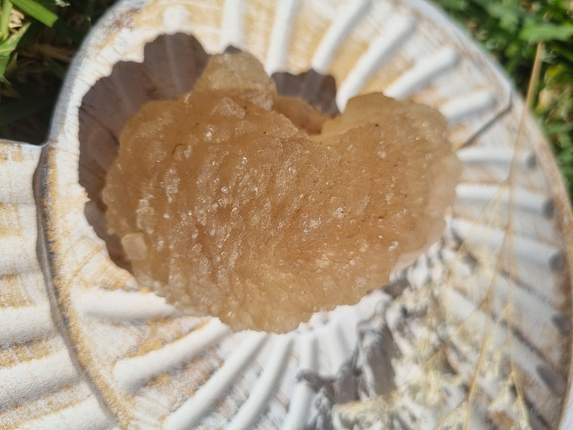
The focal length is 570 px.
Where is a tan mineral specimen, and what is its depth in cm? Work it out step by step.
Location: (275, 197)
Edges: (106, 203), (453, 189)
Size in the image = √((453 − 106)² + (203 − 189)²) = 347 px
True size ≈ 6.5 cm
Distance = focal length × true size / size in the image = 570 × 6.5 / 347 = 10.7 cm
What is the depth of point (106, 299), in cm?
11.2
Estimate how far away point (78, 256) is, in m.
0.11
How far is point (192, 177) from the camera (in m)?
0.10
